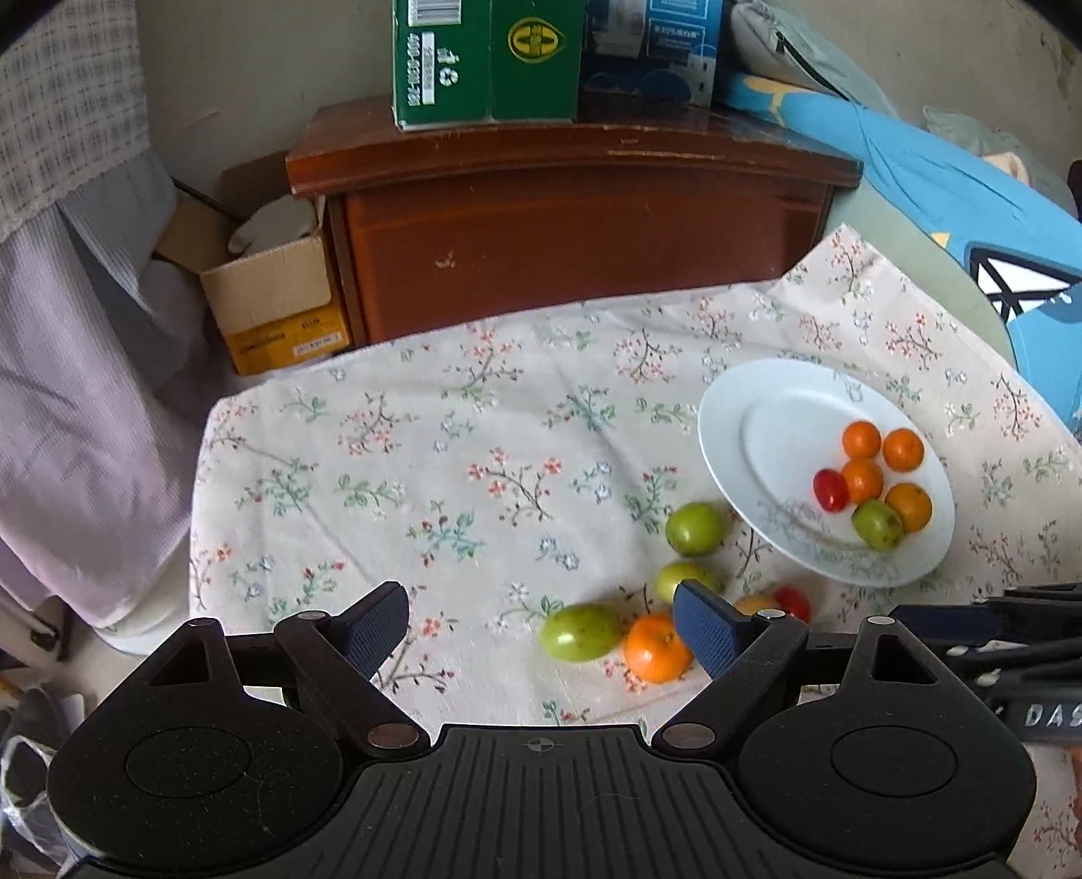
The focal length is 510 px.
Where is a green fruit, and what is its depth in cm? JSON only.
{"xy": [580, 633], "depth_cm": 21.3}
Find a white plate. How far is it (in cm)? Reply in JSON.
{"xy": [771, 419], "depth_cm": 33.6}
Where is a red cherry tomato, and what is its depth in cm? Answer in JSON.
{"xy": [832, 492], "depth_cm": 27.5}
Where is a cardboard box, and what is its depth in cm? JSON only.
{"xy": [467, 59], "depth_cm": 22.5}
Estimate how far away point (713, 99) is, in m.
0.498
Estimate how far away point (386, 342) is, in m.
0.365
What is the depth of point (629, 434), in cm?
32.7
